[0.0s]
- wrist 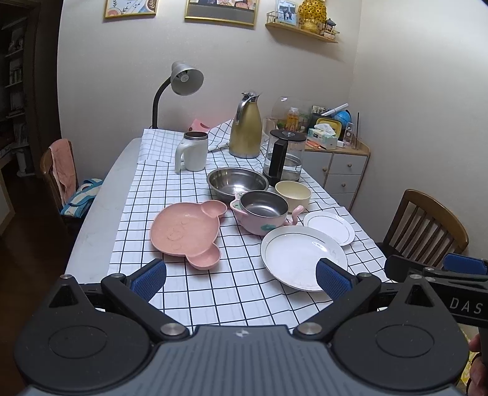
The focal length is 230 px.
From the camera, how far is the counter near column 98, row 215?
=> 55.9 cm
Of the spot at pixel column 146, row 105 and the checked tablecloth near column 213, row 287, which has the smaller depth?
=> the checked tablecloth near column 213, row 287
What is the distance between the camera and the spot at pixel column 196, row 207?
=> 61.3 cm
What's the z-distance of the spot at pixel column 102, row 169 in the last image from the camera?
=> 123.9 cm
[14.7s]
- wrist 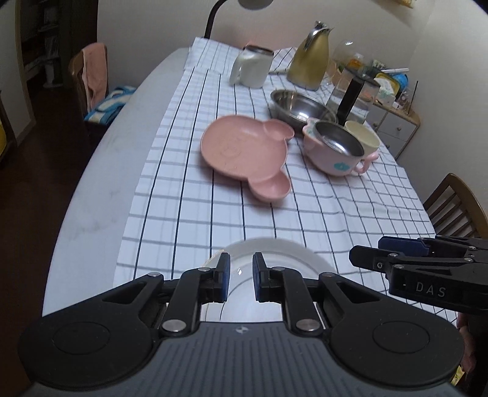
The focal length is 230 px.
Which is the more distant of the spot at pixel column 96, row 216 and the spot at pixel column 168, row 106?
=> the spot at pixel column 168, row 106
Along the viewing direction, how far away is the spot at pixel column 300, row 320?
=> 6.1 cm
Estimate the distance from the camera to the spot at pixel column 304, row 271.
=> 28.5 cm
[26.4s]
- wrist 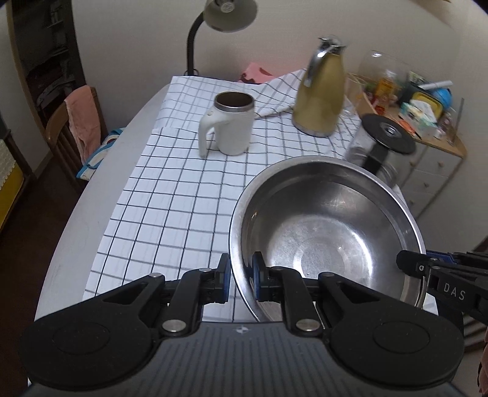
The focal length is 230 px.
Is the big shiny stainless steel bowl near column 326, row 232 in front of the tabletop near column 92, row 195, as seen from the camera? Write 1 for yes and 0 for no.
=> 1
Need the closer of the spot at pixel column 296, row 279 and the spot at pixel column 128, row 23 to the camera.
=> the spot at pixel column 296, row 279
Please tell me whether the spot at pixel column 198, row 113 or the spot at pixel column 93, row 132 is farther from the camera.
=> the spot at pixel column 93, row 132
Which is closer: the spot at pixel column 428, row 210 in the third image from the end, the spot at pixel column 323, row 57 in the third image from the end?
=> the spot at pixel column 428, row 210 in the third image from the end
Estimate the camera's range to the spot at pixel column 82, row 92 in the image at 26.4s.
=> 77.2 cm
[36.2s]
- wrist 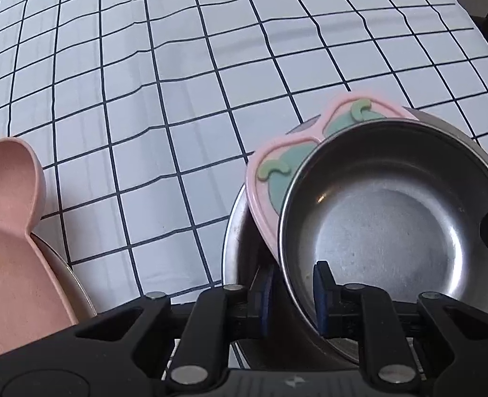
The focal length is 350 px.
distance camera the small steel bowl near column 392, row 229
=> 17.5 cm
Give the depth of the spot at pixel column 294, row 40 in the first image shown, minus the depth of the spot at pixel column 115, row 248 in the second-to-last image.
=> 78.3 cm
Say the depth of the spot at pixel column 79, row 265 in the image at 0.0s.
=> 40.5 cm
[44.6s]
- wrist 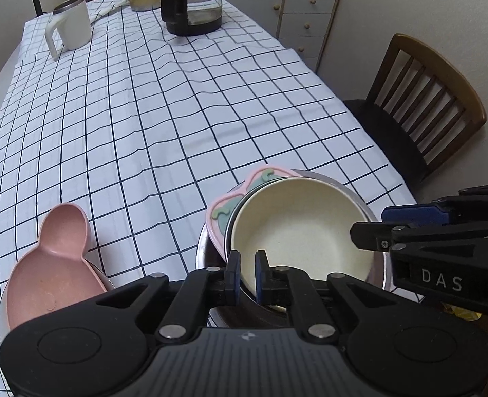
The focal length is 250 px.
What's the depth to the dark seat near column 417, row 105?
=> 76.0 cm
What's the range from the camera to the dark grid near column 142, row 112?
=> 36.2 cm
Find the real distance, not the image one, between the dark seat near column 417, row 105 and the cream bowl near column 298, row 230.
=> 90.0 cm
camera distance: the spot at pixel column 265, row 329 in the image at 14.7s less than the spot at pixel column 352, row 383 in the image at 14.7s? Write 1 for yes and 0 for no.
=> 0
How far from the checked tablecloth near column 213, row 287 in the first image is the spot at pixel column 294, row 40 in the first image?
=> 138.9 cm
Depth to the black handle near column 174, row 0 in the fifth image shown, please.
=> 36.4 cm
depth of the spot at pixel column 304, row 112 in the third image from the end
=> 58.8 cm
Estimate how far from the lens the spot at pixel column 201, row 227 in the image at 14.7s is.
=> 31.7 cm
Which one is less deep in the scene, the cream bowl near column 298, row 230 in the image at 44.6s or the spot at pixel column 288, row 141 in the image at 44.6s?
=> the cream bowl near column 298, row 230 in the image at 44.6s
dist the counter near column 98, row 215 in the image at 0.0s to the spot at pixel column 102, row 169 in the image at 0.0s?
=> 85.0 cm
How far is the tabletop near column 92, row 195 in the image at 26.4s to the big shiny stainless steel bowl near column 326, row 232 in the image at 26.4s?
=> 48.4 cm
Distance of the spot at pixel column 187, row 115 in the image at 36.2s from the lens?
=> 25.4 cm
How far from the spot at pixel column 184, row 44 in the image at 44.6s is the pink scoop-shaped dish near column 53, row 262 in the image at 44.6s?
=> 47.7 cm
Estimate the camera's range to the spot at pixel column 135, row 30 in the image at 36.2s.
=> 28.0 cm
